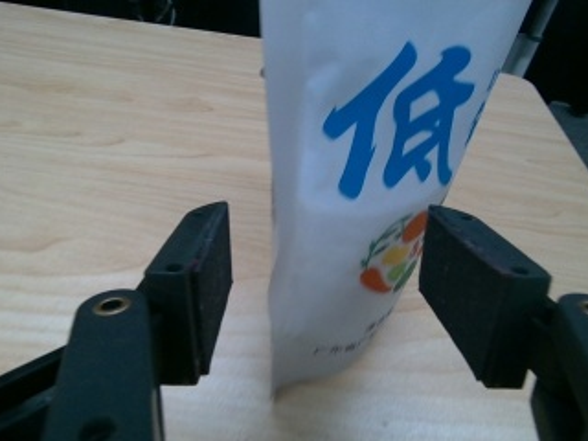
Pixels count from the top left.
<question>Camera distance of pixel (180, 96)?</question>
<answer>The camera is 33.5 cm from pixel (180, 96).</answer>
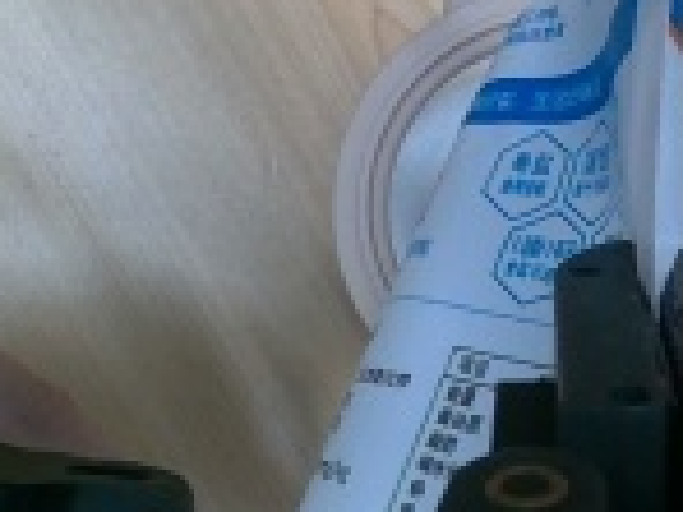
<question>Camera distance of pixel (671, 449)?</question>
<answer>The camera is 8.1 cm from pixel (671, 449).</answer>
